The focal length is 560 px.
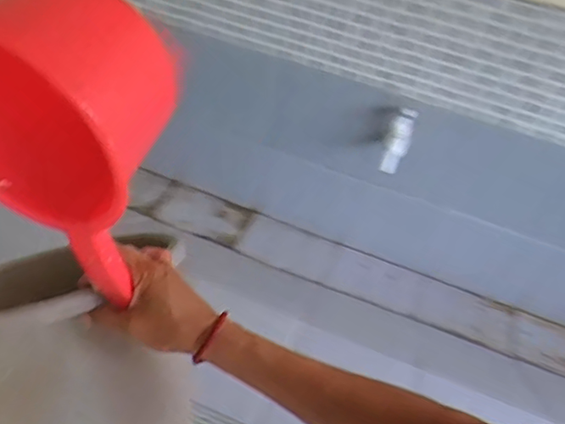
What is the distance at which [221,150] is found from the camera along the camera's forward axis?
122.6 cm

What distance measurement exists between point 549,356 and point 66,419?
100.8cm

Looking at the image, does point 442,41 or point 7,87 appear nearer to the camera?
point 7,87

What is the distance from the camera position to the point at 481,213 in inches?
43.23

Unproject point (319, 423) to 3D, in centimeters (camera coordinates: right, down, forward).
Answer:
(3.0, 17.5, 46.3)

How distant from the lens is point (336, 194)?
120.5 centimetres

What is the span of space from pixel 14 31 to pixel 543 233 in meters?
0.988

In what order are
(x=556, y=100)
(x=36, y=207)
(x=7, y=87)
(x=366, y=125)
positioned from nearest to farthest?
(x=7, y=87)
(x=36, y=207)
(x=556, y=100)
(x=366, y=125)

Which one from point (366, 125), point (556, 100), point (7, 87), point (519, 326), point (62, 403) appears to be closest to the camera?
point (7, 87)

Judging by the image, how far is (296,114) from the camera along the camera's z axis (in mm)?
1119

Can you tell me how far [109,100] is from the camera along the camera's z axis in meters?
0.396

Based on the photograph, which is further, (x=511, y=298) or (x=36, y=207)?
(x=511, y=298)

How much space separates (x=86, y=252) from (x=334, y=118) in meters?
0.733

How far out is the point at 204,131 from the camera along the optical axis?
1204mm

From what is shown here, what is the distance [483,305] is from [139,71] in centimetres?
101.5

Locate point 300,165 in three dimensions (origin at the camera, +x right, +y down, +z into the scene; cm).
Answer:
(3.8, -9.7, 118.8)

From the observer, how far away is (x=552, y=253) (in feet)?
3.579

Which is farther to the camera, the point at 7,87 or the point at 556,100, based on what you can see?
the point at 556,100

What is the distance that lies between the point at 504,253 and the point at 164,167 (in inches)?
30.13

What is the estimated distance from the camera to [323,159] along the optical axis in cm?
115.9

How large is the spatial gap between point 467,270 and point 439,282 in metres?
0.071

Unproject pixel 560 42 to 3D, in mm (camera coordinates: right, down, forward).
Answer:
(415, -253, 855)

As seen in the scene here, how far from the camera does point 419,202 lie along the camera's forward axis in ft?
3.721
